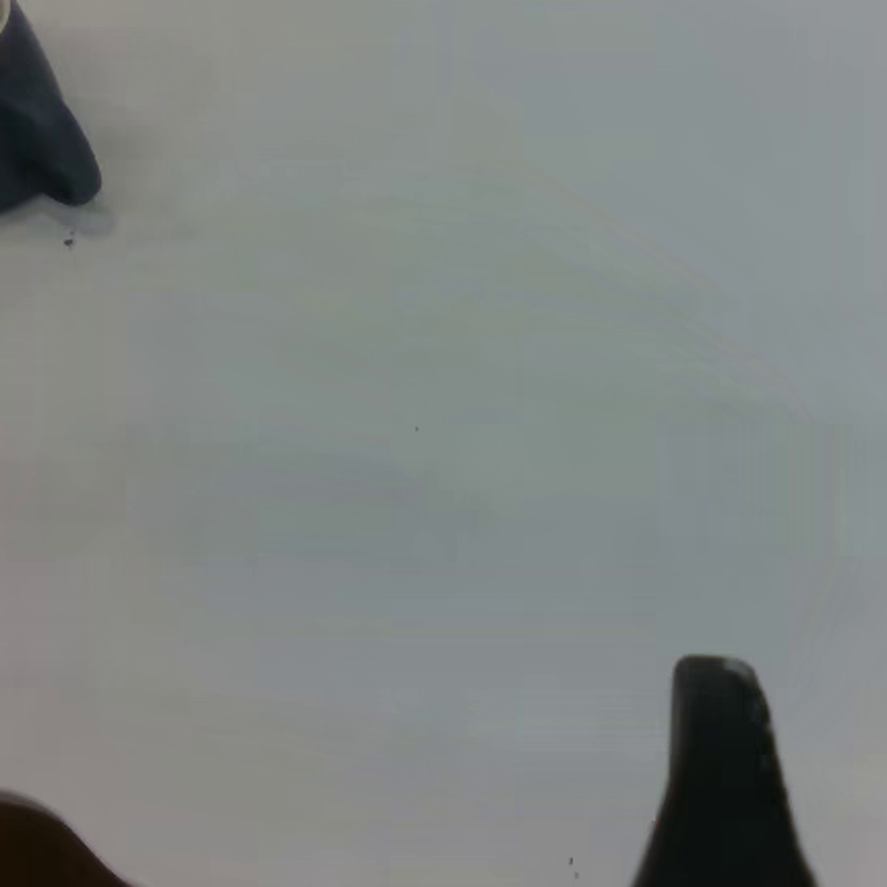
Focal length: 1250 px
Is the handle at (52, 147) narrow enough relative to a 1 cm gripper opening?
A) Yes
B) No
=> B
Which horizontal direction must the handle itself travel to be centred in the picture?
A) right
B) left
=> A
